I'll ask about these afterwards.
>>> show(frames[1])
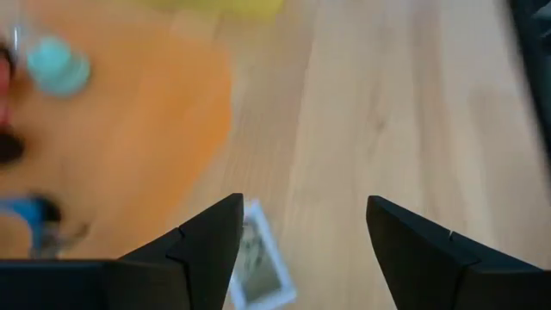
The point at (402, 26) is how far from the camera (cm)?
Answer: 28.2 cm
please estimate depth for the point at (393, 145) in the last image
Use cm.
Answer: 21.9 cm
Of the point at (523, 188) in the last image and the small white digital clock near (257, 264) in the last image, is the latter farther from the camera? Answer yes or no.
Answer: No
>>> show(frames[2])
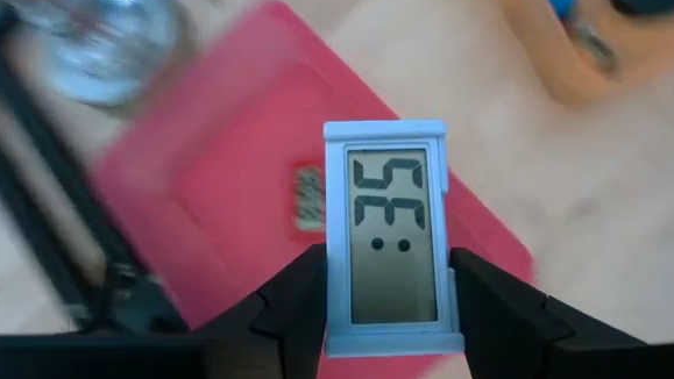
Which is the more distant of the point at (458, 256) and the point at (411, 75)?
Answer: The point at (411, 75)
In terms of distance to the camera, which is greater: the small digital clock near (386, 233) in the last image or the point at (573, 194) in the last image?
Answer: The point at (573, 194) in the last image
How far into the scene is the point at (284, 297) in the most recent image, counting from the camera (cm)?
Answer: 7.2 cm
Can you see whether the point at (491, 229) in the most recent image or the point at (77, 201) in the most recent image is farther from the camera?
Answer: The point at (77, 201) in the most recent image
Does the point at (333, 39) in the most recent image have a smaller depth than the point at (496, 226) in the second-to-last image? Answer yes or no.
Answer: No
